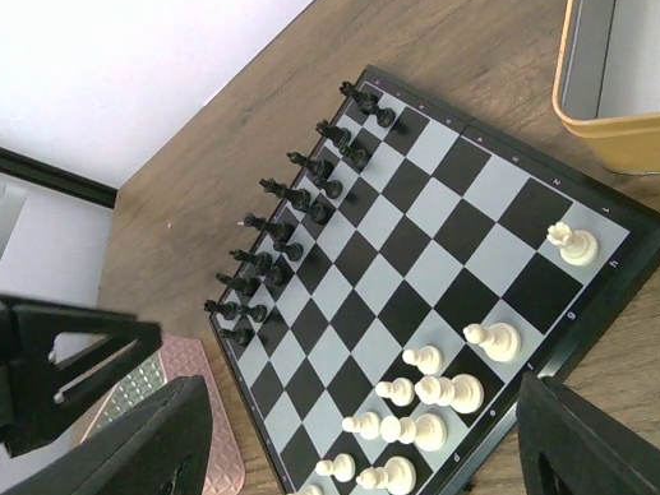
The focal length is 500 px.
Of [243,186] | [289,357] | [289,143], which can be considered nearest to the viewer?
[289,357]

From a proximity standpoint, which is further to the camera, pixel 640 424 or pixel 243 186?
pixel 243 186

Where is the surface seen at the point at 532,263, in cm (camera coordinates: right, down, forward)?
(10.7, 0.8, 25.8)

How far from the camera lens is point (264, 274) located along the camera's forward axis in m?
0.426

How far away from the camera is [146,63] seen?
0.663 m

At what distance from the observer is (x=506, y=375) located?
25.2 centimetres

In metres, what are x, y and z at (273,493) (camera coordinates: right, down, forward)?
(-0.041, 0.183, 0.378)

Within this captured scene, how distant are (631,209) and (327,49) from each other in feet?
1.200

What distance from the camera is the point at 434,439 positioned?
0.266 meters

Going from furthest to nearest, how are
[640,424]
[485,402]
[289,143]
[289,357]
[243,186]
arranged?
[243,186]
[289,143]
[289,357]
[485,402]
[640,424]

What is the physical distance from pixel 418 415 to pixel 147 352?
15.9 cm

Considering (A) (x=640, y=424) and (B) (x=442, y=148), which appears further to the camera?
(B) (x=442, y=148)

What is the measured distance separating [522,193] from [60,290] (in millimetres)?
773

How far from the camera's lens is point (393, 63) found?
0.419 m

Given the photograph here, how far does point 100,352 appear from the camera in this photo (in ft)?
0.989

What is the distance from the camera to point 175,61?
0.666m

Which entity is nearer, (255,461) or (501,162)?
(501,162)

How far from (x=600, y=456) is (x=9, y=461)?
821 mm

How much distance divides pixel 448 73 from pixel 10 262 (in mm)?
729

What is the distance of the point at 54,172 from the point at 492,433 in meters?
0.845

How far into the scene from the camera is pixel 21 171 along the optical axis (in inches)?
32.26

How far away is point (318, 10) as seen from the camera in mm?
546

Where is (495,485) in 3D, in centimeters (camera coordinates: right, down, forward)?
(8.7, 12.4, 25.8)
